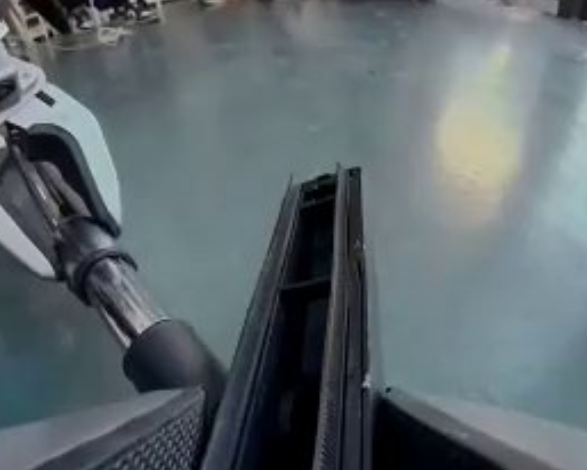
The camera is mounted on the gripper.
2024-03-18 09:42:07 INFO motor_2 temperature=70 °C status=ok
**Is it the case that the surface at 542,103 lies farther from the camera than the surface at 131,62? Write 1 for yes and 0 for no.**
0

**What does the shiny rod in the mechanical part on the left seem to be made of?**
Polished metal

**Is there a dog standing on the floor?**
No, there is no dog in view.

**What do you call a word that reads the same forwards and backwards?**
A palindrome

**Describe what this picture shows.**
A long black slotted piece of equipment extends over a shiny blue-green floor, with a white and dark mechanical part on the left and some clutter in the background.

**The surface at 451,39 is how far from the camera?**
0.703 m

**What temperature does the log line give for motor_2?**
70 °C

**Would the surface at 311,119 be more than 0.9 m from the camera in this shot? Write 1 for yes and 0 for no.**
0

**Which of the point @ 99,284 and the surface at 405,277 is at the greater distance from the camera?**
the surface at 405,277

